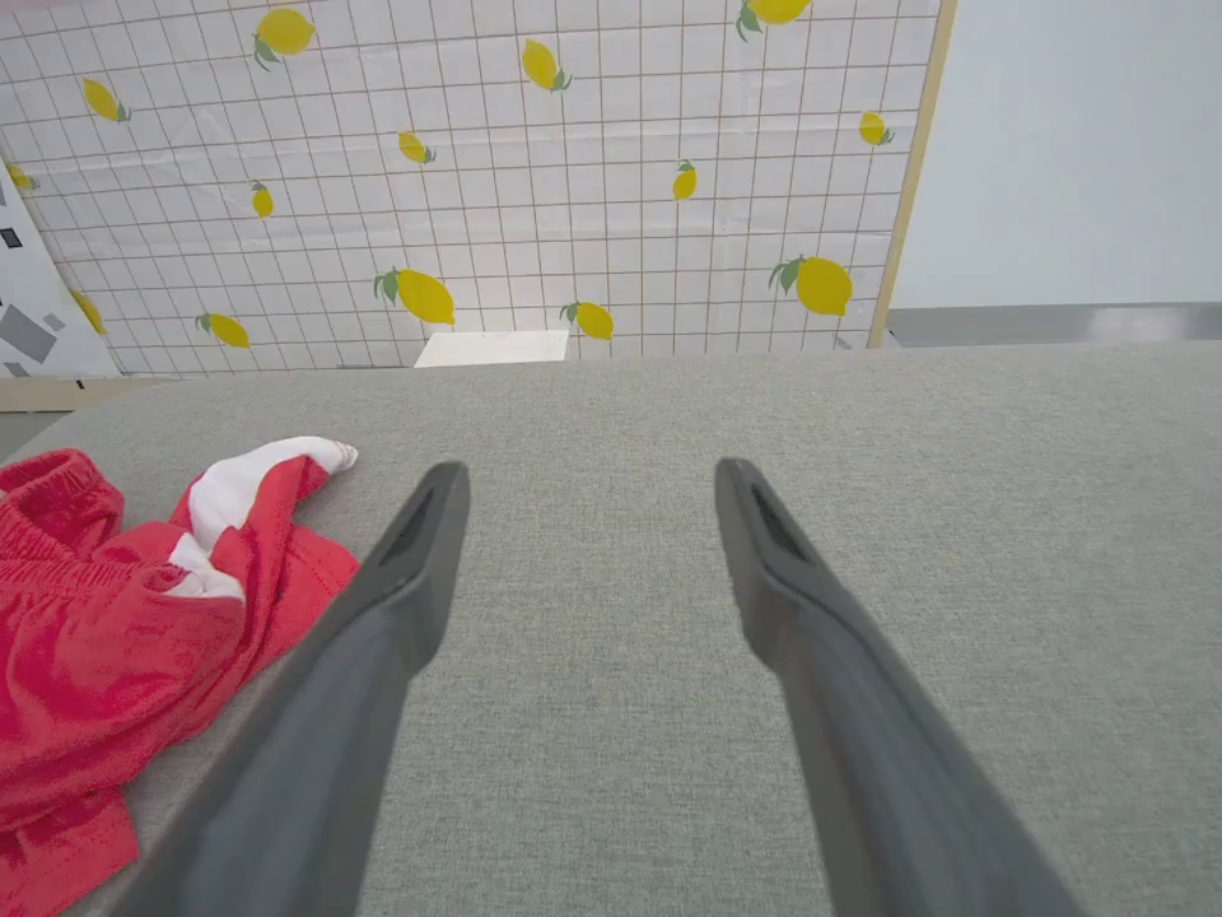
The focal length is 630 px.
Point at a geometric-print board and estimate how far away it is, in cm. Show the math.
Location: (323, 167)
Edges: (28, 187), (903, 187)
Size in pixels = 903 - 28 = 875 px
Physical size ~ 115.0 cm
Distance from the camera = focal length * physical size / size in pixels = 630 * 115.0 / 875 = 82.8 cm
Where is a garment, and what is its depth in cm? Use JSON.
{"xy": [69, 641], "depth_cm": 19.8}
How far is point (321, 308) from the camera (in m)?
0.92
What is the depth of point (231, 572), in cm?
24.6
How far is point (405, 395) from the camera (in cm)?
41.4
